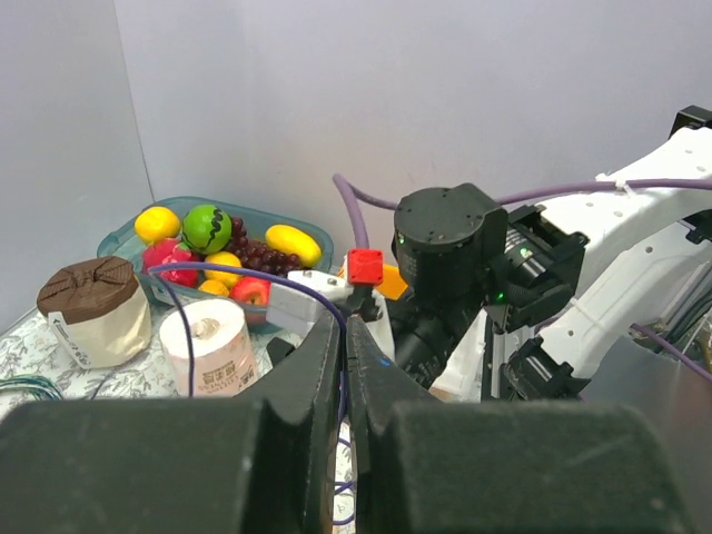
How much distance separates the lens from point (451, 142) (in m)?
0.690

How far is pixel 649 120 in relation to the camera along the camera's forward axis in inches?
23.40

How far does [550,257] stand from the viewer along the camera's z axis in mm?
320

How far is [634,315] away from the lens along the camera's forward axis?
46.7cm

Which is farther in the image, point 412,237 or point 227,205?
point 227,205

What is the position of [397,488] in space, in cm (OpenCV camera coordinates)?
(0.4, 1.7, 3.4)

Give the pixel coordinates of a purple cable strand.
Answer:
[344, 373]

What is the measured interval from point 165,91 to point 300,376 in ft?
2.761

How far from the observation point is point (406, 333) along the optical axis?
29.9cm

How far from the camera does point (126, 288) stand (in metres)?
0.588

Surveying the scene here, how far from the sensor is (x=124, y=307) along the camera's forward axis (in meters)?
0.589

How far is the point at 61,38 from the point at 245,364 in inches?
22.39

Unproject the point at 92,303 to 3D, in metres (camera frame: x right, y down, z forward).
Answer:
(-0.329, 0.041, 0.560)

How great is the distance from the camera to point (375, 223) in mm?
817

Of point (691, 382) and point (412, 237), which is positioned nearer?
point (412, 237)

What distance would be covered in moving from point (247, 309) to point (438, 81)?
1.431 feet

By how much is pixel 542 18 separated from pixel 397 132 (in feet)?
0.814

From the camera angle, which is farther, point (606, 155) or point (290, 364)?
point (606, 155)
